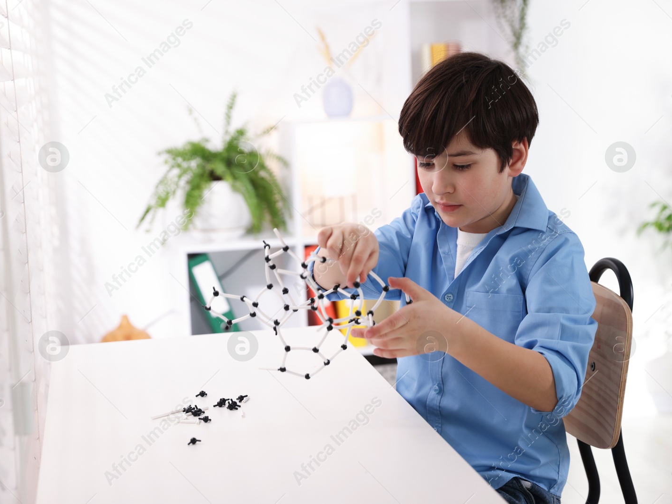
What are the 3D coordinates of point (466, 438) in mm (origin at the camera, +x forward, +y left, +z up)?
(1063, -229, -326)

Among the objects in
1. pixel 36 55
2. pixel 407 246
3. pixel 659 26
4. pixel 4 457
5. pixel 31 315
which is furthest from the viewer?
pixel 659 26

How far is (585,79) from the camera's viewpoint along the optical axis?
7.90ft

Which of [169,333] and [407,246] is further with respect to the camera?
[169,333]

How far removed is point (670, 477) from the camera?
2075 millimetres

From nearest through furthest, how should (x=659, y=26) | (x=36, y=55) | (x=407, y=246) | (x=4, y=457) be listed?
1. (x=4, y=457)
2. (x=407, y=246)
3. (x=36, y=55)
4. (x=659, y=26)

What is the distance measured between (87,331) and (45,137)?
0.89 m

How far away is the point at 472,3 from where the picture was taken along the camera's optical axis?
8.95ft

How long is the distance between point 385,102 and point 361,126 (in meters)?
0.15

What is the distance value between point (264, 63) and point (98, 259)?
112 centimetres

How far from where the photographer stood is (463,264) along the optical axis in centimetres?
118

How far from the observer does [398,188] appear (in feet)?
8.56

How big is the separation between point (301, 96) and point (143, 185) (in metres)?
0.79

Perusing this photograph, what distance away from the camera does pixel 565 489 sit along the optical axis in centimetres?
201

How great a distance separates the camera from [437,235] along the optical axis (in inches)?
48.8

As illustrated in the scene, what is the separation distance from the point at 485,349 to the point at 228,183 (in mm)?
1747

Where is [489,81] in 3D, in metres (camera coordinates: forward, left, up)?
(1.06, -0.27, 0.30)

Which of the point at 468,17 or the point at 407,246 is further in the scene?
the point at 468,17

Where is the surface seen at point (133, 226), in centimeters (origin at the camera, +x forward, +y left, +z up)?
(262, 87, 11)

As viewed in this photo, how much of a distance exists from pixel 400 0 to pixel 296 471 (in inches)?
86.5

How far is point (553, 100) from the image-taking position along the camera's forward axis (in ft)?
8.13

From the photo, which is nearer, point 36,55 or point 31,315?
point 31,315

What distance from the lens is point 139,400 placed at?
3.32 feet
